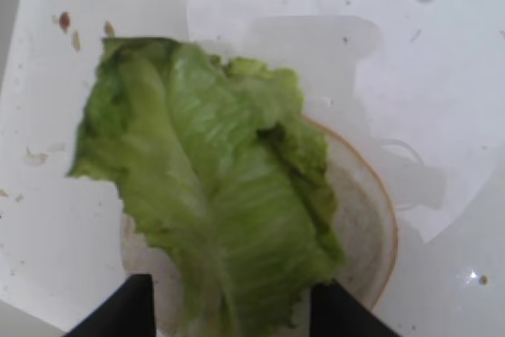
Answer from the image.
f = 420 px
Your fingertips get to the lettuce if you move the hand zero centimetres to the left, five centimetres up and zero centimetres back.
